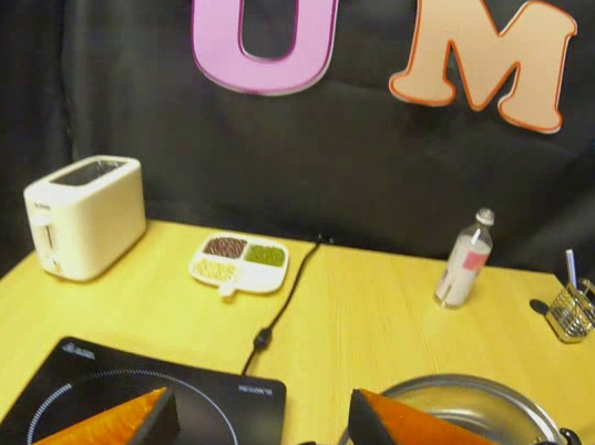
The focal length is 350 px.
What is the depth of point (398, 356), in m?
0.44
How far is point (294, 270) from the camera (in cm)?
61.8
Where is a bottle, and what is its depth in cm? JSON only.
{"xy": [472, 242], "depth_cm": 48.9}
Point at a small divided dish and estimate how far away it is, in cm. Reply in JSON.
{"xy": [242, 261], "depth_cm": 60.5}
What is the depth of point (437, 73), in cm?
45.6
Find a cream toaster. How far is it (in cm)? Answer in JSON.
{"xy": [83, 200], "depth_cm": 47.2}
